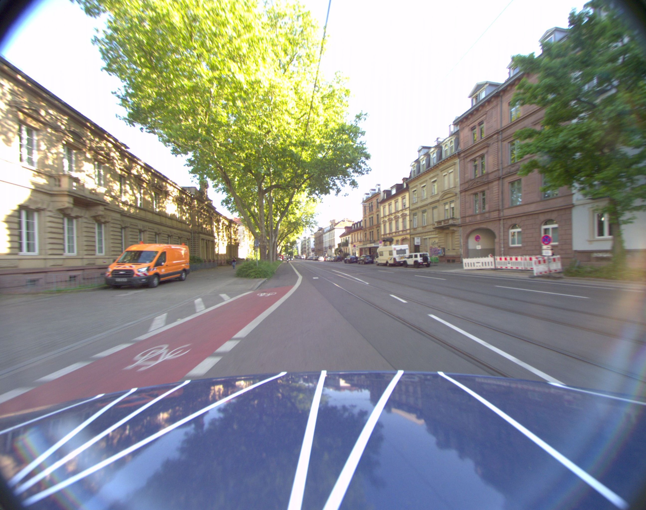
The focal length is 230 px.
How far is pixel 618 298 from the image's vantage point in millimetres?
7530

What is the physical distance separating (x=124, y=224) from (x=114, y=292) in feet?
32.0

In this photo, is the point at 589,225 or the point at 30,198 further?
the point at 589,225

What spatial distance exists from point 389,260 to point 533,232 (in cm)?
1464

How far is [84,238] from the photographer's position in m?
14.1

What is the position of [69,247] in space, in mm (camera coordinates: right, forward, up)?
(-15495, 13816, 591)

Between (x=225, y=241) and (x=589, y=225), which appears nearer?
(x=589, y=225)

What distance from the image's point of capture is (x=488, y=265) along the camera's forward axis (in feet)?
60.9

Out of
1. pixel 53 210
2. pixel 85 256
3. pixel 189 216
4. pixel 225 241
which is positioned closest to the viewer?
pixel 53 210

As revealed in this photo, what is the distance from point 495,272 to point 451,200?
41.4ft

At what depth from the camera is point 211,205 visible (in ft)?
122

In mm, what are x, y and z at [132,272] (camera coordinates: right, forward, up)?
(-9376, 11067, -749)

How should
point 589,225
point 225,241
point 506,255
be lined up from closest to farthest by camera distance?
point 589,225
point 506,255
point 225,241

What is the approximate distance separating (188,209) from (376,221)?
35.3 metres

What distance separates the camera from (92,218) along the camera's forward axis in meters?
14.4

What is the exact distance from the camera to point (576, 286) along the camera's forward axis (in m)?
10.6

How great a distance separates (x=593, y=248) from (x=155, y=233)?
35.8 m

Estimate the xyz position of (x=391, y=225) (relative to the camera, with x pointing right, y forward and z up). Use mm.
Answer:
(12841, 43559, 6194)

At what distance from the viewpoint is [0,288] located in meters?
9.79

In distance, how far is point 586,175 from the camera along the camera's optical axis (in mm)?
11136

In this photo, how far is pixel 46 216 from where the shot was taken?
1186 centimetres

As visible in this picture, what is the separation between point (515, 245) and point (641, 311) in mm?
17235

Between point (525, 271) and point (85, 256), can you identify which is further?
point (525, 271)
